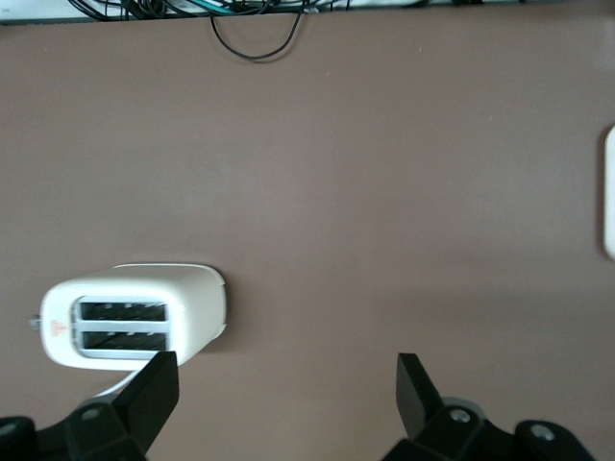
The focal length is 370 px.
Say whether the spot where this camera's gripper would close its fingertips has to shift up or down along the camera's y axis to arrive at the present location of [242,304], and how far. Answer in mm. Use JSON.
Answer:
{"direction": "down", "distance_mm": 61}

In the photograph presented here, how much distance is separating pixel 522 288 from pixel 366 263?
25.7cm

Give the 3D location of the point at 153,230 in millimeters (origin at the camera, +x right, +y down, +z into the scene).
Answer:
(-281, -8, 664)

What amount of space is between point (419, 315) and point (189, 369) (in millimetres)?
418

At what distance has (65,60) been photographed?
0.666 meters

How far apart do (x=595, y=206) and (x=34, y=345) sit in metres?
1.016

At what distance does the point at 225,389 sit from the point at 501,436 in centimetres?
63.8

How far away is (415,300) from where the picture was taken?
2.050 ft

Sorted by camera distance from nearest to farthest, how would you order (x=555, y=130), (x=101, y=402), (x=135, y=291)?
(x=101, y=402), (x=135, y=291), (x=555, y=130)

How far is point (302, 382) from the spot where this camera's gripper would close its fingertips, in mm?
525

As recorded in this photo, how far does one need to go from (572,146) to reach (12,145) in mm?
975

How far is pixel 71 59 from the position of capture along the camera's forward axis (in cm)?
66.5

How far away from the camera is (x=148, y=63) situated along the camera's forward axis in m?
0.652

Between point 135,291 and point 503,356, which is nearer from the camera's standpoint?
point 135,291

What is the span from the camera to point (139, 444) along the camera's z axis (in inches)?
4.66

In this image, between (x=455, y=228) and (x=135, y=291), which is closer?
(x=135, y=291)

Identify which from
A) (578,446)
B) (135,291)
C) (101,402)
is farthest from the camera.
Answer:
(135,291)

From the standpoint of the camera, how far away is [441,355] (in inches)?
24.61

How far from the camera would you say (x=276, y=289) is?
2.125ft

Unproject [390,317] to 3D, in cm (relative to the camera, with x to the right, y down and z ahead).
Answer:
(13.6, 14.0, 63.0)

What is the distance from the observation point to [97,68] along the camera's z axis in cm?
66.1

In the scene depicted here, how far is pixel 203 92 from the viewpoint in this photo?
0.644 meters

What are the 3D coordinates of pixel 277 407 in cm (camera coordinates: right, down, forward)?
(-5.9, 30.7, 65.7)

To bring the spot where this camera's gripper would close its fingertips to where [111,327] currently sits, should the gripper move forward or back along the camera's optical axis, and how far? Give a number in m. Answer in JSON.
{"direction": "forward", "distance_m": 0.369}

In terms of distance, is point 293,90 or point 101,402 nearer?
point 101,402

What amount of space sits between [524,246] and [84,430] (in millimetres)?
651

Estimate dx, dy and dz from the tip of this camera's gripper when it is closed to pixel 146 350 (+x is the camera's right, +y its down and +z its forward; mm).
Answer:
(-226, 104, 370)
